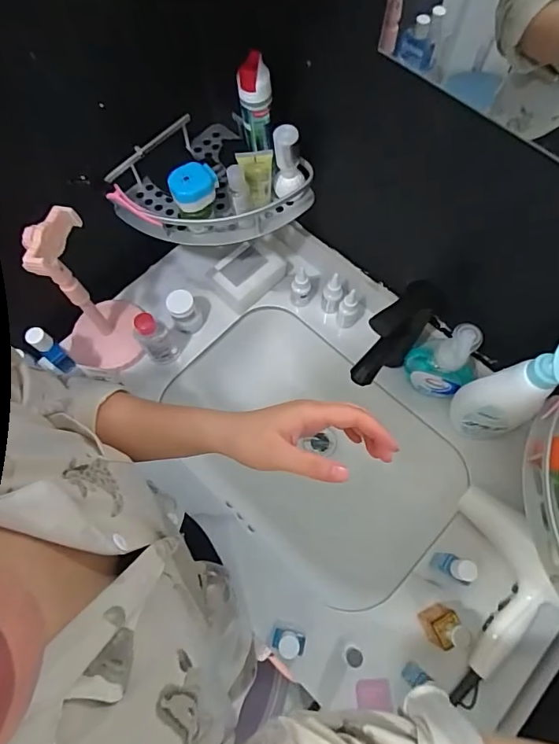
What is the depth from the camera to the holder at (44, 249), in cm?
59.0
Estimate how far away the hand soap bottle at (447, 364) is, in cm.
61.5
